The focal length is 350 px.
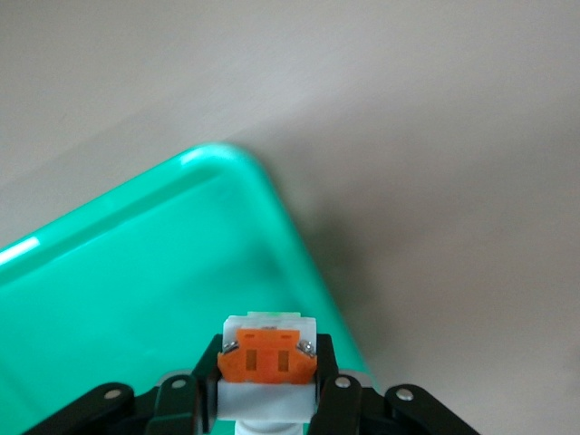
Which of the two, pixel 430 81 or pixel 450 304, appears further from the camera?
pixel 450 304

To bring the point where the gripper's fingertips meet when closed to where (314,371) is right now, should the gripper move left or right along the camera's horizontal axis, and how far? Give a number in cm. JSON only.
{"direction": "right", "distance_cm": 1.8}

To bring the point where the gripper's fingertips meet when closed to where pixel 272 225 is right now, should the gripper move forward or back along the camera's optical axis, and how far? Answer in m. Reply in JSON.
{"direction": "forward", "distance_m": 0.084}

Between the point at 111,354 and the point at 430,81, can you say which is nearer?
the point at 430,81

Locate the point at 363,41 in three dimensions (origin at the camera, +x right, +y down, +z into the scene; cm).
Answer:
(4.9, -12.4, 24.0)

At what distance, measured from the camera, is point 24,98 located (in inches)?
9.94

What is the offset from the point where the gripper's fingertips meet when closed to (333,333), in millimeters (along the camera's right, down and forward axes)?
(41, 24, 107)

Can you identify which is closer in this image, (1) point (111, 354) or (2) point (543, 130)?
(2) point (543, 130)

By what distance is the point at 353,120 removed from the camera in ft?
0.83

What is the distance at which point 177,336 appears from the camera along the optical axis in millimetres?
303

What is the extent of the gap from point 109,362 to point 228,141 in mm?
225

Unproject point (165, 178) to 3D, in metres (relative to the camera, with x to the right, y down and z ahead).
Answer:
(-0.088, -0.030, 0.243)

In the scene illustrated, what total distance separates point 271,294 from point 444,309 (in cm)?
14.6

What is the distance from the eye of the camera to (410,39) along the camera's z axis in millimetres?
239

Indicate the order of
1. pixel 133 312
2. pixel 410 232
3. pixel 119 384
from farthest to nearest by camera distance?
pixel 133 312 → pixel 410 232 → pixel 119 384

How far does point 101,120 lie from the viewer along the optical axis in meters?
0.26

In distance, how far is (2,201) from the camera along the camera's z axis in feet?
0.90

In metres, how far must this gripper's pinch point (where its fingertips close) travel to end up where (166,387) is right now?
0.06

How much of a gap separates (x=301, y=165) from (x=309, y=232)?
5.3 cm

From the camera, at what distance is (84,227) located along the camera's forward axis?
25.3 cm

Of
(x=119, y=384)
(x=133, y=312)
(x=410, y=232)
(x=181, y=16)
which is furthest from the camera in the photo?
(x=133, y=312)

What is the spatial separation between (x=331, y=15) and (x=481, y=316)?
26.5 cm

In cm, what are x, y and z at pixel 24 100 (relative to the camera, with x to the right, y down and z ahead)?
(-19.4, -8.8, 25.3)

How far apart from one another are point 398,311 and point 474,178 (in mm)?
123

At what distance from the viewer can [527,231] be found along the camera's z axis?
10.84 inches

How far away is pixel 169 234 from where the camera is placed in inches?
10.98

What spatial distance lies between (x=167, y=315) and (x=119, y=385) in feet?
0.64
